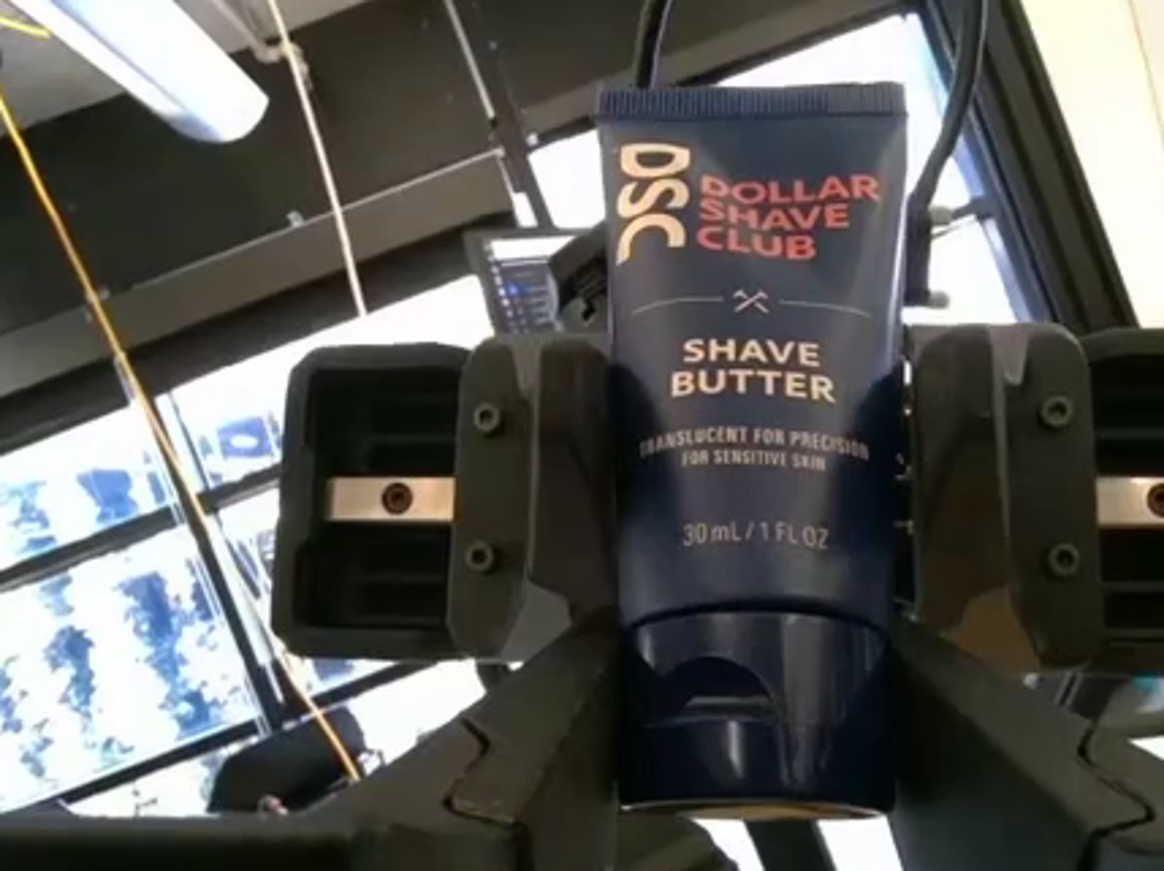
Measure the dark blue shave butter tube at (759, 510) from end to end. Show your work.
Real size ≈ 8.1 cm
Edge pixels: (751, 90), (766, 814)
Apparent size = √((766 - 751)² + (814 - 90)²) = 724 px
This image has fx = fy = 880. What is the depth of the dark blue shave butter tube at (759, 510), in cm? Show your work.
Depth = focal length · real size / apparent size = 880 · 8.1 / 724 = 9.8 cm
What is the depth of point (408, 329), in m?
3.142
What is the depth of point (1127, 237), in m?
3.046
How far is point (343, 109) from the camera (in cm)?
304.2
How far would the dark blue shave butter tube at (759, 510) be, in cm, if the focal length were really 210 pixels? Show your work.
Depth = focal length · real size / apparent size = 210 · 8.1 / 724 = 2.3 cm
